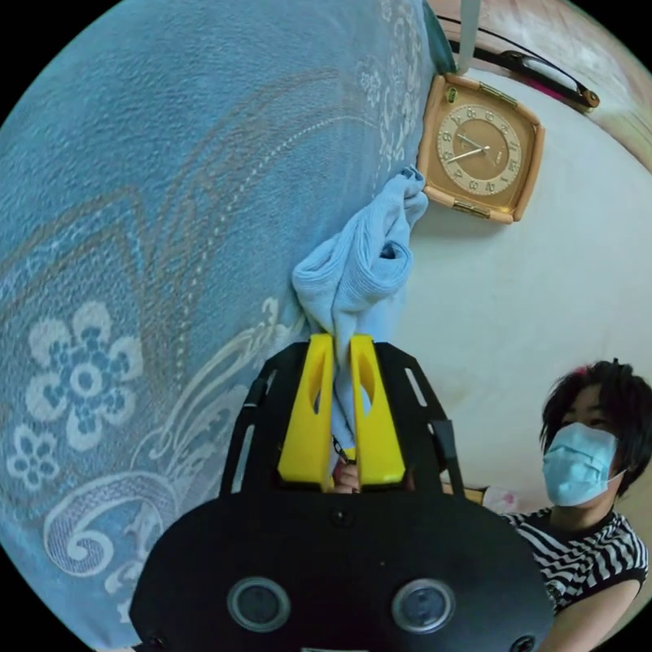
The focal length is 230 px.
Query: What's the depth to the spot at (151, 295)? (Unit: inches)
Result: Approximately 3.0 in.
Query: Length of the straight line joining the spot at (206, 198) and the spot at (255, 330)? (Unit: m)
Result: Approximately 0.090 m.
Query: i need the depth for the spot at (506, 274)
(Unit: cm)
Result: Approximately 85.0 cm.
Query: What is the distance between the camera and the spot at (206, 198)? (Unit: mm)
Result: Approximately 84 mm.
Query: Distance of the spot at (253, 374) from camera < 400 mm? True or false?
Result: True.
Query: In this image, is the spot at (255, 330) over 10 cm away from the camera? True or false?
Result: True.
